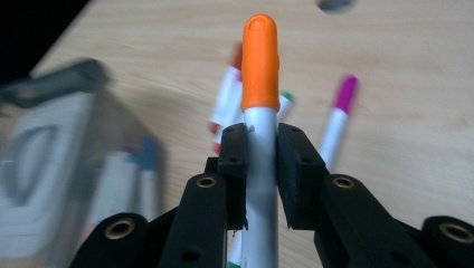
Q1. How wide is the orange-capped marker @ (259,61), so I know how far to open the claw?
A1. I'd put it at 0.7 inches.

